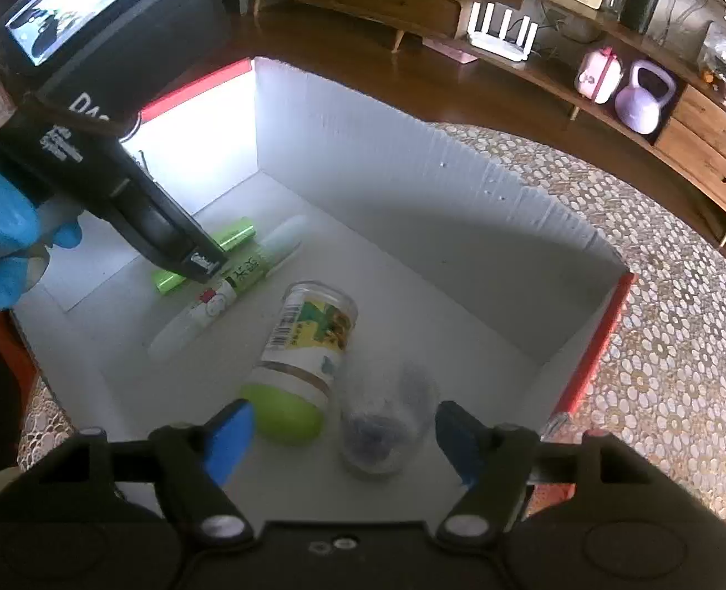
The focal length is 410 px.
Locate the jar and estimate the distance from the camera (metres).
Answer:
(305, 343), 0.199 metres

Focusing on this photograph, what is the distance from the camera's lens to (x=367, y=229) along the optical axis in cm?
28.9

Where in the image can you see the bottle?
(383, 421)

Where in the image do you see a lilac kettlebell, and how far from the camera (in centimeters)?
(644, 96), 104.0 centimeters

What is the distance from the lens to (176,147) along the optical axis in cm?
24.4

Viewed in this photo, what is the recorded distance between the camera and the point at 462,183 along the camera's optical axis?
21.4cm

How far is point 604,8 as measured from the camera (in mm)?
1081

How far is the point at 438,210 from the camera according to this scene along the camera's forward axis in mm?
237

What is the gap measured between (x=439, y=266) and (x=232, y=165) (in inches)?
6.94

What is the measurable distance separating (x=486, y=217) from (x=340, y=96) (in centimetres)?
11.2

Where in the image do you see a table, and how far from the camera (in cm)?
(688, 321), 29.4 cm

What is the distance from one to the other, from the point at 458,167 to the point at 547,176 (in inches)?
8.64

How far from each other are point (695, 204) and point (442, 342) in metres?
1.68

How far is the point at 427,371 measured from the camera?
0.24 m

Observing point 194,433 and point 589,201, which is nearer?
point 194,433

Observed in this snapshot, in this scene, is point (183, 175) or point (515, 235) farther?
point (183, 175)

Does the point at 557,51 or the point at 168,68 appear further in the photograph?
the point at 557,51

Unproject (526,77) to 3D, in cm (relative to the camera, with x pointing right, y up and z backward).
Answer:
(60.8, 80.3, -129.2)

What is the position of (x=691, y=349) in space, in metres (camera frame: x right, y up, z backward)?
(0.290, -0.045, -0.277)

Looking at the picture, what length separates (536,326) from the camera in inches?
9.23

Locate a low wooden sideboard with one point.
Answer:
(716,155)

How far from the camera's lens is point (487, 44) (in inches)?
51.99
